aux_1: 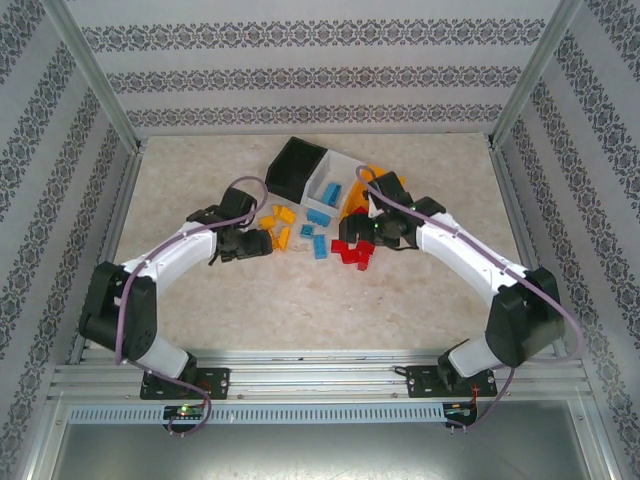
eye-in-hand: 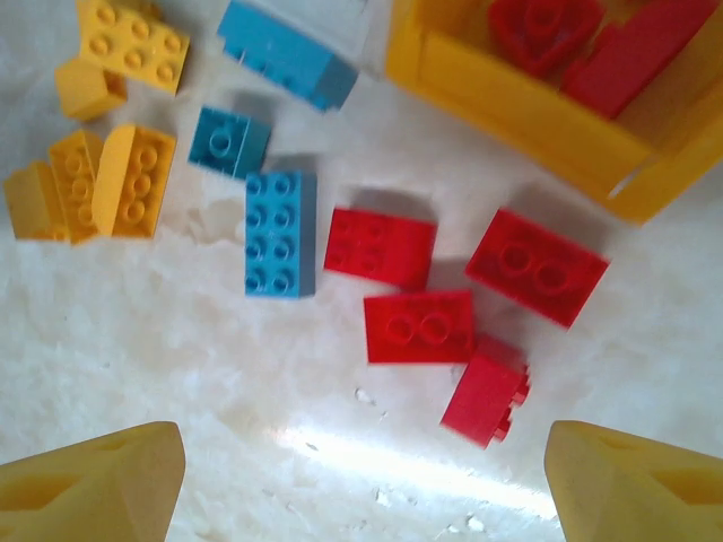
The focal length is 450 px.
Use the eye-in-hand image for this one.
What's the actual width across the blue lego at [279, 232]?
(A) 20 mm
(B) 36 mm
B
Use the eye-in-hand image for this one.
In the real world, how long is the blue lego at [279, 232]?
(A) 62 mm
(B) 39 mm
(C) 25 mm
A
